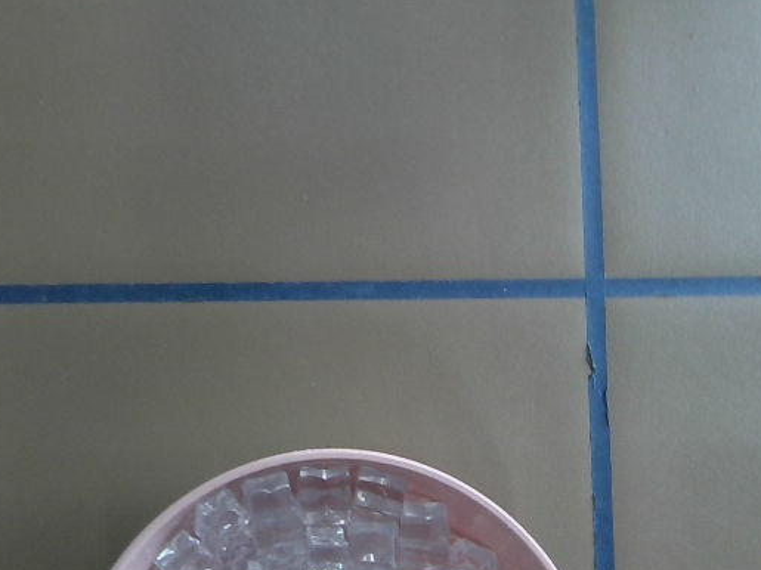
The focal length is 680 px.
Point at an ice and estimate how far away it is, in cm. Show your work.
Location: (324, 488)
Opposite edges: (296, 495), (350, 495)
Size in pixels = 350 - 296 = 54 px
True size ≈ 2.5 cm
Depth = focal length · true size / size in pixels = 680 · 2.5 / 54 = 31.5 cm
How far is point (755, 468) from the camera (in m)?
0.356
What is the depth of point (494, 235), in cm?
36.2
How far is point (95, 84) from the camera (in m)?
0.366
